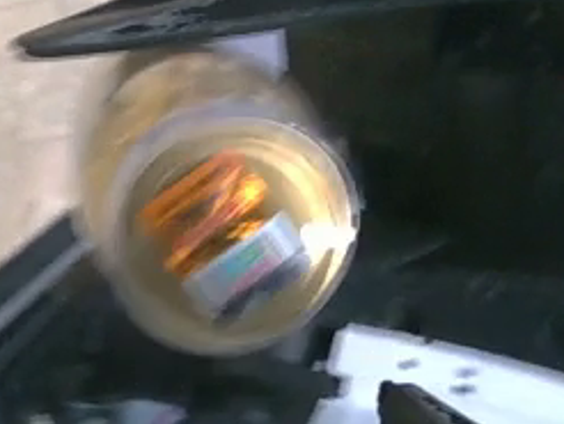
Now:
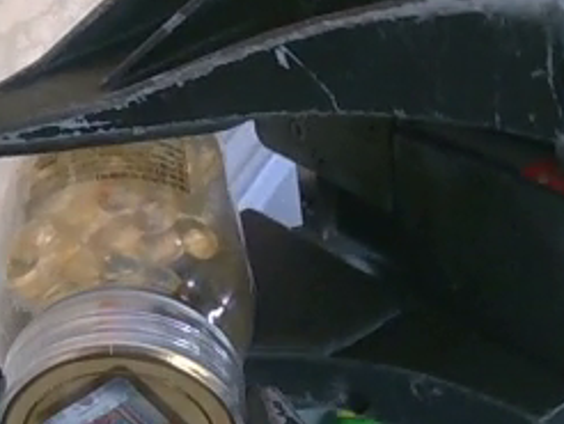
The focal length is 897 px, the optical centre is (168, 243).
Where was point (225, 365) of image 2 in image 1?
moved
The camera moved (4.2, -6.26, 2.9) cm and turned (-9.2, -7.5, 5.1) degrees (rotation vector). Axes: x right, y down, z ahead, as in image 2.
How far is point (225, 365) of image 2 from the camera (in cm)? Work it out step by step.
Same point in image 1: it moved, so can't triangulate
Depth ≈ 13.7 cm
